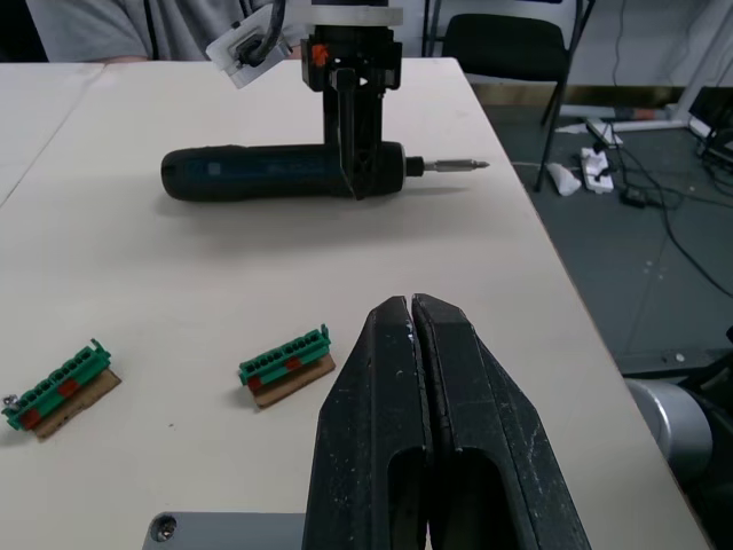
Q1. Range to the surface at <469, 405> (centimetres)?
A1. It's about 6.4 cm away.

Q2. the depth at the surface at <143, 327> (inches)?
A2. The camera is 10.2 in from the surface at <143, 327>.

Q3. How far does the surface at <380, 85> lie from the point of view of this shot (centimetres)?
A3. 28.3 cm, roughly.

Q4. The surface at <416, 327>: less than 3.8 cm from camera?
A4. Nope.

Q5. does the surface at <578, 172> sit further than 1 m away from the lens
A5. Yep.

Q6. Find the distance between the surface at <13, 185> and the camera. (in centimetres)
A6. 36.6 cm.

